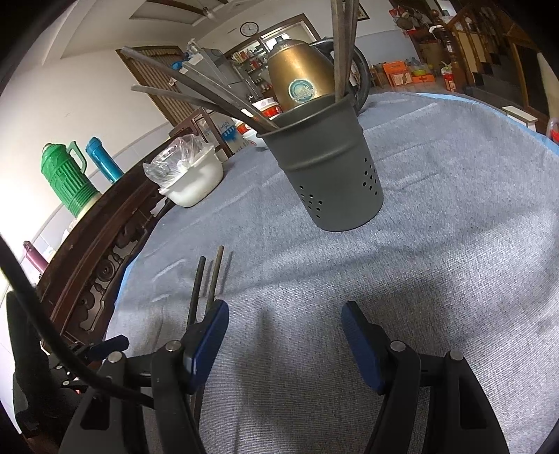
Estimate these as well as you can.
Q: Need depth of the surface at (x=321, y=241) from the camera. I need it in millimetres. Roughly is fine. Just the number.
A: 185
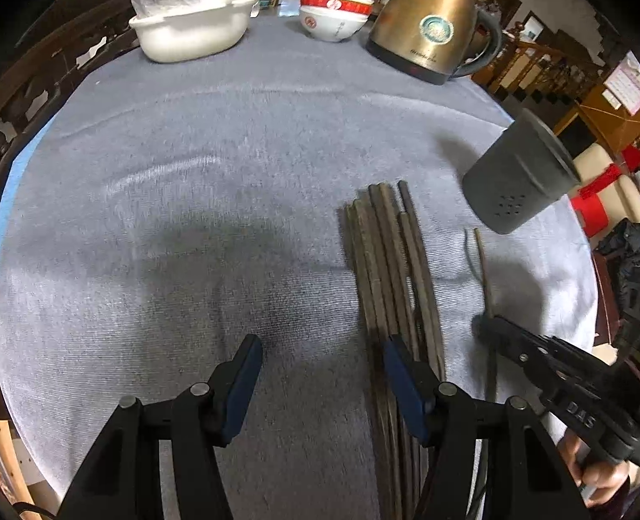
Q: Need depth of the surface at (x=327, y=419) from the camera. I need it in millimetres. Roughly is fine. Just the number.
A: 115
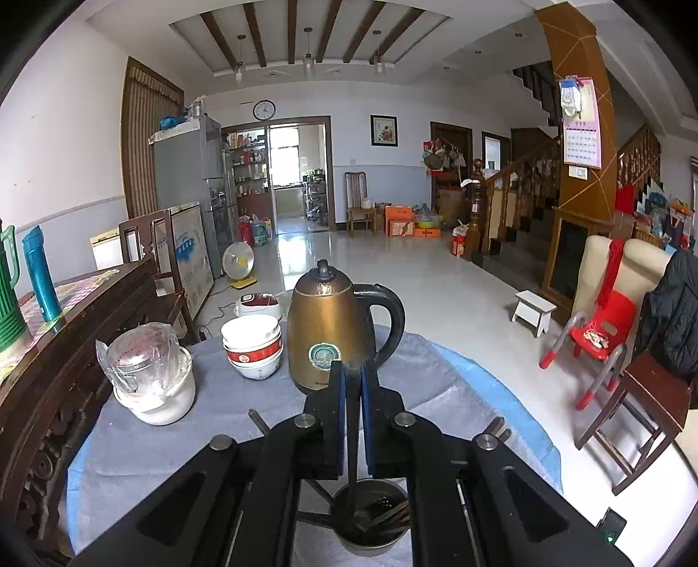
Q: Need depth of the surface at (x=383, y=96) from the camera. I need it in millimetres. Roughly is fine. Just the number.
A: 3656
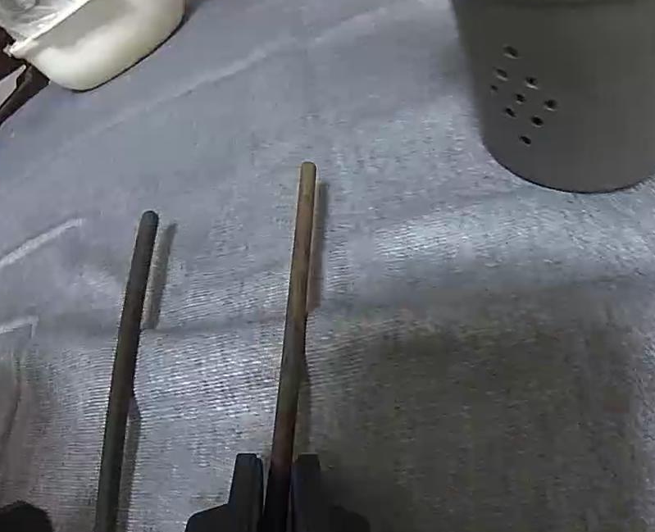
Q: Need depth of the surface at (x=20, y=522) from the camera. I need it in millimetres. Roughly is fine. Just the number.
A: 103
